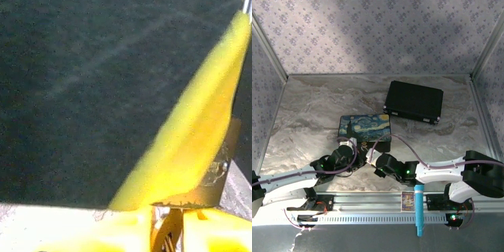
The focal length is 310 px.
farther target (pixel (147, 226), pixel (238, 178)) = pixel (238, 178)
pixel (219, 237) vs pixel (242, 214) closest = pixel (219, 237)
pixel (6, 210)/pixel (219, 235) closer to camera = pixel (219, 235)
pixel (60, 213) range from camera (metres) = 0.15
